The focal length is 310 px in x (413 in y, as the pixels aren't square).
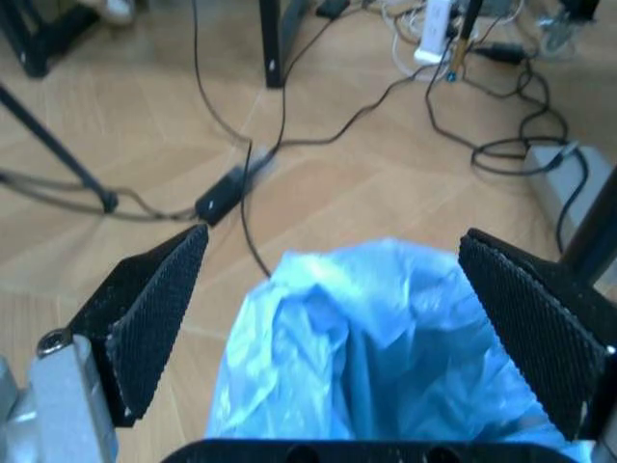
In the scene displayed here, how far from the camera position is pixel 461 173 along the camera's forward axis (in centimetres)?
70.9

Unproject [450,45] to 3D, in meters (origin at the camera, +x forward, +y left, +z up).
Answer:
(0.960, -0.442, 0.437)

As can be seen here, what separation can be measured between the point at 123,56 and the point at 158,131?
18.69 inches

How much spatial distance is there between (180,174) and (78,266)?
0.256 meters

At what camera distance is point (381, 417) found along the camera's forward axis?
1.087ft

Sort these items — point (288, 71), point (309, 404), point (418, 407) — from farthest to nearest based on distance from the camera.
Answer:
1. point (288, 71)
2. point (418, 407)
3. point (309, 404)

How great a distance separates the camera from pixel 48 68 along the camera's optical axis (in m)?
1.096

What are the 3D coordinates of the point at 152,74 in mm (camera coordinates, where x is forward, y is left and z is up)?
(1053, 527, 407)

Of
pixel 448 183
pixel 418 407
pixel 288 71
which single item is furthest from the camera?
pixel 288 71

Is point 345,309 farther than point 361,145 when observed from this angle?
No

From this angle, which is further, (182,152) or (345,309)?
(182,152)

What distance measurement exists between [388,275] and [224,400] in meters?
0.147

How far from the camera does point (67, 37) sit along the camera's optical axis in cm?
116.5

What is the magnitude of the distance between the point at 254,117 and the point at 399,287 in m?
0.706

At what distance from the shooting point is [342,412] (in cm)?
31.5

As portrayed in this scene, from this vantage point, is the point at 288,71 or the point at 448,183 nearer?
the point at 448,183

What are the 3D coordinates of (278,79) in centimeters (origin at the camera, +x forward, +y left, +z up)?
(93.0, 8.8, 34.6)

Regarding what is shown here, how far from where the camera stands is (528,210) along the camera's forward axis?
0.642 metres

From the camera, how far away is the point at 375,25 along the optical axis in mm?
1191

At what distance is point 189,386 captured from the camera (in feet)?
1.546

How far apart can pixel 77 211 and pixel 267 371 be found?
2.282 ft

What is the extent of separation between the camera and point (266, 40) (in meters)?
0.872

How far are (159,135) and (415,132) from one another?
2.236 feet
